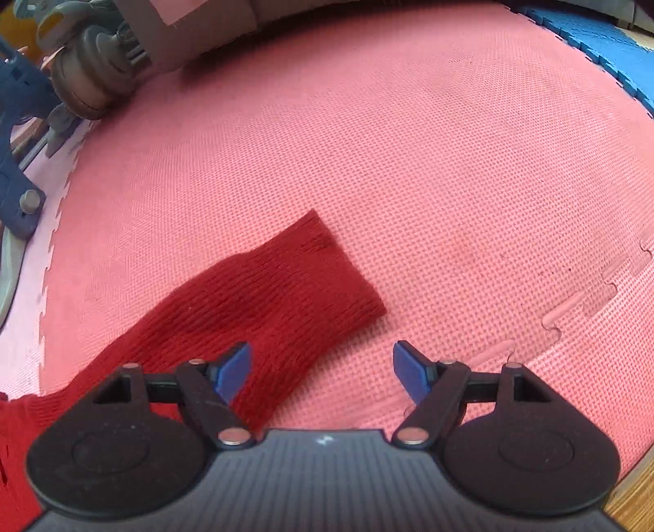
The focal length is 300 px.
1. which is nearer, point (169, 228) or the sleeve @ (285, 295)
the sleeve @ (285, 295)
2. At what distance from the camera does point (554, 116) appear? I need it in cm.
20.1 cm
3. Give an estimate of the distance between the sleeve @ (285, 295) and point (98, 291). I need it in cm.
20.9 cm
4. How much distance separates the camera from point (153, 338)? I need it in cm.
18.1 cm
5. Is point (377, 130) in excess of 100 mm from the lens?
yes
